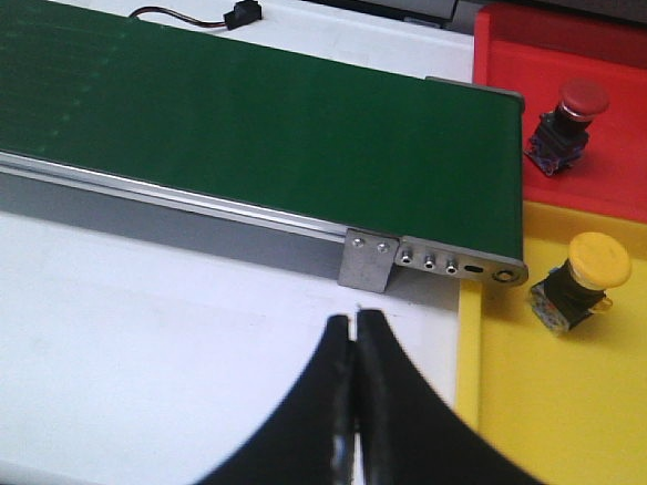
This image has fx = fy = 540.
Q1. How distant is the red button at pixel (584, 96) from the gripper fingertips in centimeters?
A1. The gap is 36.3 cm.

Q2. If you want to line up with the yellow tray at pixel (596, 404), is it a left or a right move?
A2. It's right for the yellow tray at pixel (596, 404).

Q3. side-to-side offset of the metal bracket at pixel (370, 253) from fingertips
[centimeters]
A3. Maybe 0.8 cm to the right.

Q4. How far would the fingers have to move in a straight line to touch the red tray at pixel (640, 169) in centimeters?
A4. 44.7 cm in a straight line.

